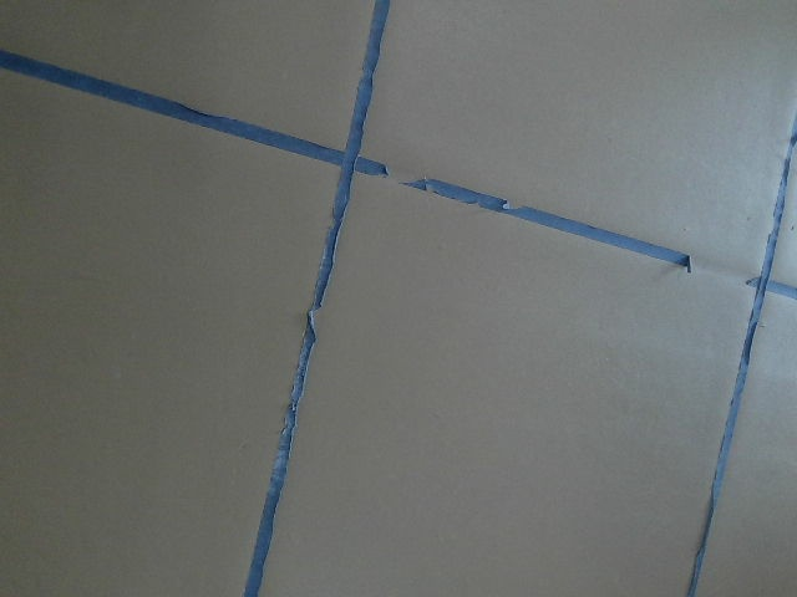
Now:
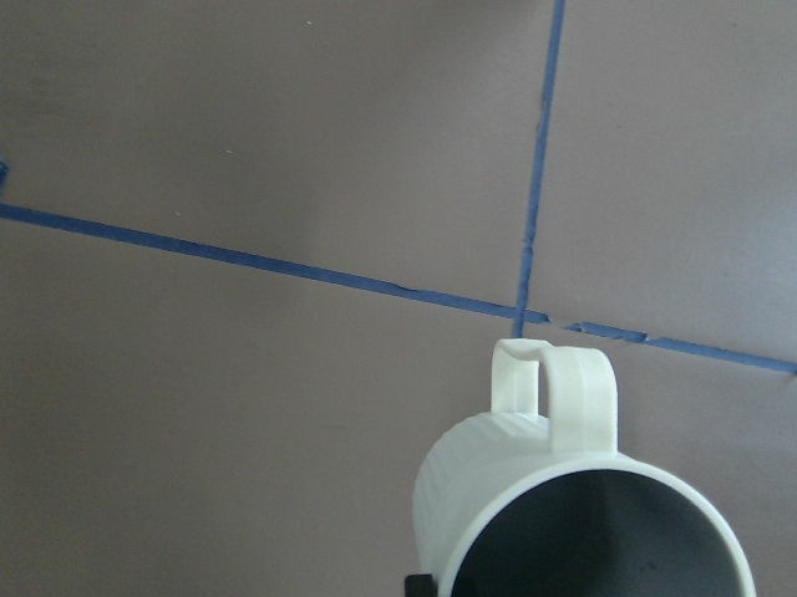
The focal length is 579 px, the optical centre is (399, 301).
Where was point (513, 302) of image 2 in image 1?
[342, 146]
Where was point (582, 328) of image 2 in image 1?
[427, 187]
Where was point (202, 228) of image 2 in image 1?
out of view
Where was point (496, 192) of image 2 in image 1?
[327, 1]
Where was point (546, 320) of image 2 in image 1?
[382, 171]
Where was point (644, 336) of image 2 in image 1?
[503, 203]
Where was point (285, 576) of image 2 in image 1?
[25, 456]
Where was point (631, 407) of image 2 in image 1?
[481, 285]
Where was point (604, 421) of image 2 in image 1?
moved
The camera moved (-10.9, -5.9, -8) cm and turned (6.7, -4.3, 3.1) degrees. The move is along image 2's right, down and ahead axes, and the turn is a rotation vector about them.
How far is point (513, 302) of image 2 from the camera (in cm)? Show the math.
Same point in image 1: (342, 146)
Lens distortion: small
Corrected for the turn = (342, 146) rotated by (-6.7, 4.3, -3.1) degrees = (380, 219)
Shift in x = 380 - 513 = -133 px
Pixels from centre = 380 - 399 = -19 px
Depth = (focal length · move right - pixels from centre · move ahead) / shift = (579 · (-10.9) - (-19) · (-8)) / (-133) = (-6311.1 - 152) / (-133) = -6463.1 / (-133) = 48.6 cm
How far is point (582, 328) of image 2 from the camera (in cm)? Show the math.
Same point in image 1: (427, 187)
Lens distortion: small
Corrected for the turn = (427, 187) rotated by (-6.7, 4.3, -3.1) degrees = (466, 253)
Shift in x = 466 - 582 = -116 px
Pixels from centre = 466 - 399 = 67 px
Depth = (focal length · move right - pixels from centre · move ahead) / shift = (579 · (-10.9) - 67 · (-8)) / (-116) = (-6311.1 - (-536)) / (-116) = -5775.1 / (-116) = 49.8 cm
